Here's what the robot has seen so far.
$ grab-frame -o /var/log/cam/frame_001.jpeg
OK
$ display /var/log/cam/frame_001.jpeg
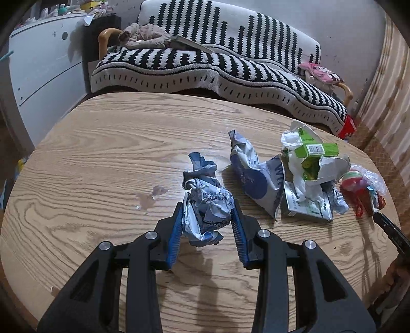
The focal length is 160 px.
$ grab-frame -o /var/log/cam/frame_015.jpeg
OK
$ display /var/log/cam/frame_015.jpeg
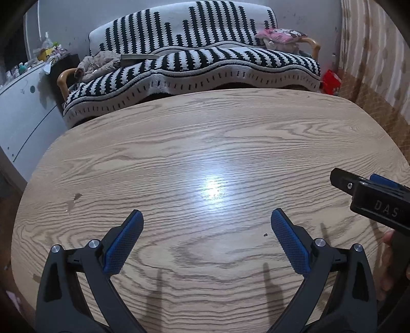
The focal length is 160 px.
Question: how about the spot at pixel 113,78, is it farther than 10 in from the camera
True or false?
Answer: true

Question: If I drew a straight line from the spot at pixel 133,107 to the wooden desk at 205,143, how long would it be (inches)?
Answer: 10.2 in

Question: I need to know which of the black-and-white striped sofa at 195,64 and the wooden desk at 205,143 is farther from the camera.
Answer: the black-and-white striped sofa

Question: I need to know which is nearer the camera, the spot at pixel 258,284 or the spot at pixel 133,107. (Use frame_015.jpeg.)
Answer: the spot at pixel 258,284

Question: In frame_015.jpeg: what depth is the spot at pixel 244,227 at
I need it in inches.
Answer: 6.1 in

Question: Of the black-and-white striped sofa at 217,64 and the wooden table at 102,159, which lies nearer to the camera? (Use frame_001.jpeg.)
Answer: the wooden table

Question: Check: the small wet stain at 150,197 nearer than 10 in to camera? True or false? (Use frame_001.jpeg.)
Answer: true

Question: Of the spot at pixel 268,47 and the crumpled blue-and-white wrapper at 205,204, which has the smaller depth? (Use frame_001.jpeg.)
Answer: the crumpled blue-and-white wrapper at 205,204

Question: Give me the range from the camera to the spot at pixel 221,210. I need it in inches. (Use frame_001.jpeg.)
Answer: 4.2 in

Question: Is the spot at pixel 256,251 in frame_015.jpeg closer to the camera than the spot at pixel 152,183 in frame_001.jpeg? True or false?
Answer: true

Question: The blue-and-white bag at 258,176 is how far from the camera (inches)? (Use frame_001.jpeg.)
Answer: 6.8 in

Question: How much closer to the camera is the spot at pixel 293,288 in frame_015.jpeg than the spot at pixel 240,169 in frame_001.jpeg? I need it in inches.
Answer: 3.5 in

